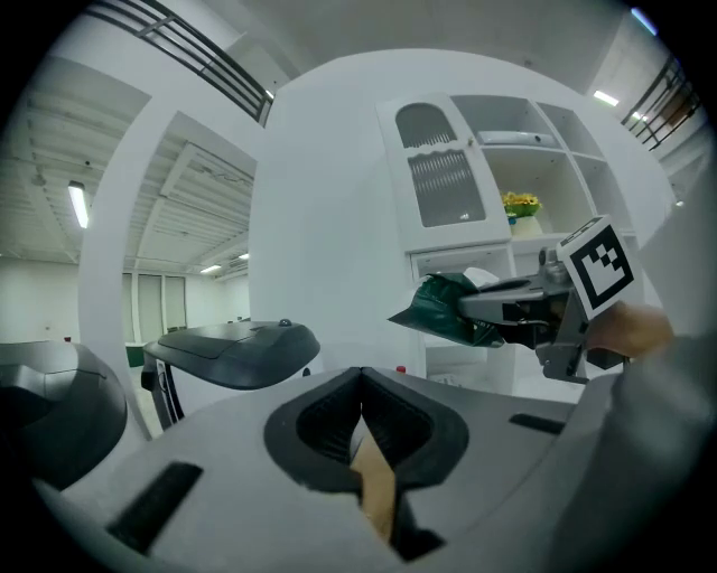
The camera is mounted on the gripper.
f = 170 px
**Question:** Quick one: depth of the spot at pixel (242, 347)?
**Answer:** Measured from the camera, the spot at pixel (242, 347) is 35.8 cm away.

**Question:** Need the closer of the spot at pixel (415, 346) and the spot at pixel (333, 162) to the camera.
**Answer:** Comparing the spot at pixel (415, 346) and the spot at pixel (333, 162), the smaller distance from the camera belongs to the spot at pixel (415, 346).

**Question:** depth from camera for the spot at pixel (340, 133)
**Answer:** The distance from the camera to the spot at pixel (340, 133) is 83.6 cm.

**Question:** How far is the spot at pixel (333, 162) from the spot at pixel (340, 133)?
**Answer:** Taking depth into account, the spot at pixel (333, 162) and the spot at pixel (340, 133) are 23.8 cm apart.

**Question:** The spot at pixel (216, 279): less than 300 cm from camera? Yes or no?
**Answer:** no

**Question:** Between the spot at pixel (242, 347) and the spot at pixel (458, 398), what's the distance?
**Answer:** Measured in 3D, the distance from the spot at pixel (242, 347) to the spot at pixel (458, 398) is 45.8 cm.

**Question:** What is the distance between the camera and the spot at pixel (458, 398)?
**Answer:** The range from the camera to the spot at pixel (458, 398) is 6.1 cm.

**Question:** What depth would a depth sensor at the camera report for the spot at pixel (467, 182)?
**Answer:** The spot at pixel (467, 182) is at a depth of 38.7 cm.

